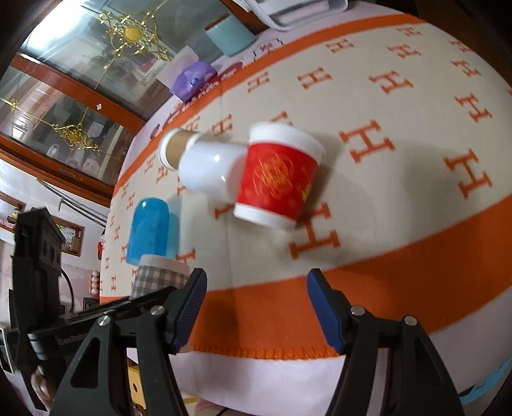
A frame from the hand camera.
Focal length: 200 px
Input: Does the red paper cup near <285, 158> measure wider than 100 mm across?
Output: No
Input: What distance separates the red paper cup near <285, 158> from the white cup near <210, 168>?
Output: 89 mm
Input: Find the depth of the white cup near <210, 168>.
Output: 193 mm
